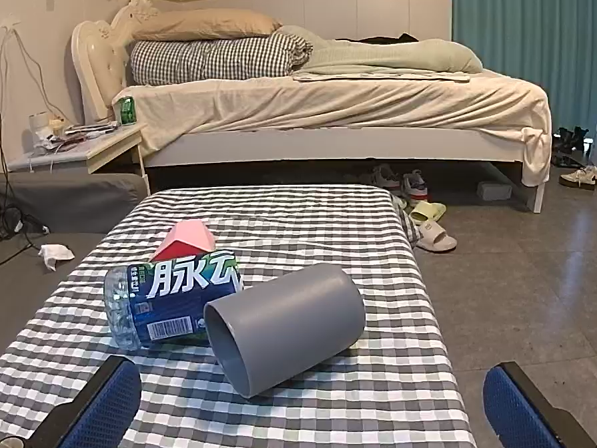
### What width must the gripper clear to close on the grey cup at <275, 328>, in cm?
For the grey cup at <275, 328>, the width is 6.6 centimeters.

### what length is the grey cup at <275, 328>
Report lengths in cm.
The physical length of the grey cup at <275, 328> comes to roughly 11.7 centimeters.

